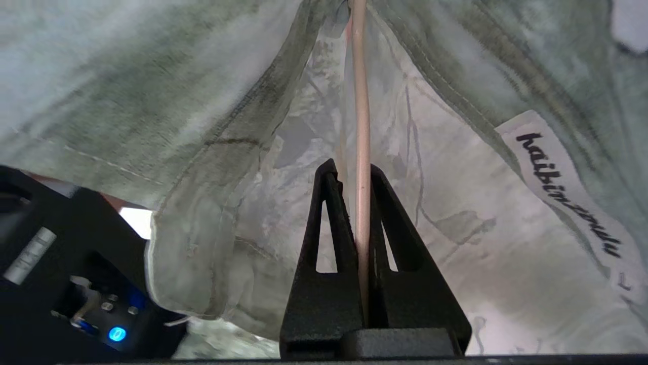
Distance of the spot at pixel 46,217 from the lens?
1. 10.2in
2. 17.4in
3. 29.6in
1

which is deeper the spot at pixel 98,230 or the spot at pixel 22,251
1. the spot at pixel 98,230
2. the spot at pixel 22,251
1

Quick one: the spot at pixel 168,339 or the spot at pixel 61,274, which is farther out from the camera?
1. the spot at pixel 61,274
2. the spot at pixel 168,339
2

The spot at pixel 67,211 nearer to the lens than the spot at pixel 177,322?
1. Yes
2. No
1

